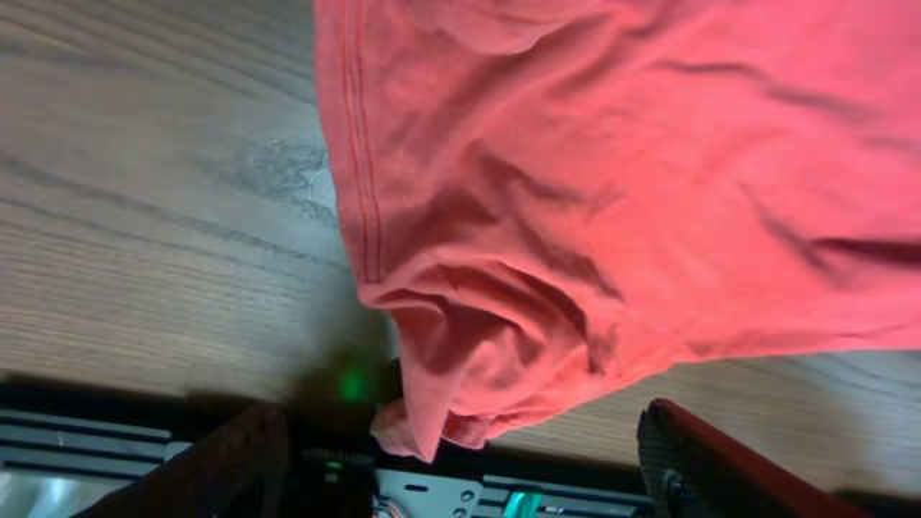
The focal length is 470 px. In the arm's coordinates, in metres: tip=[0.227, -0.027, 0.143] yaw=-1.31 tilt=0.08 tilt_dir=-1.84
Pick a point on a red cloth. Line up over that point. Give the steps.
Red cloth: at (628, 166)
Where the gripper would land: (440, 180)
Error right in the picture ≈ 0.093 m
Error up in the picture ≈ 0.005 m
Picture right, in the arm's axes = (cos(yaw), sin(yaw)) = (cos(-1.31), sin(-1.31)) = (0.258, -0.966)
Picture up, in the arm's axes = (-sin(yaw), cos(yaw)) = (0.966, 0.258)
Move = error right × picture right + error up × picture up = 0.093 × (0.258, -0.966) + 0.005 × (0.966, 0.258) = (0.029, -0.089) m
Goal = tip + move = (0.227, -0.027) + (0.029, -0.089) = (0.256, -0.116) m
Length of the move = √(0.029² + (-0.089)²) = 0.094 m
Lined up already (within 0.02 m)? 0.094 ≥ 0.02, so no
